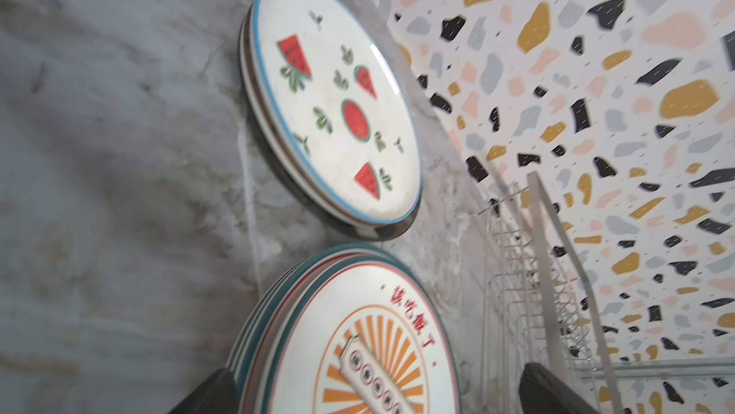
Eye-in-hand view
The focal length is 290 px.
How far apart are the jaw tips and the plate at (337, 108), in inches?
8

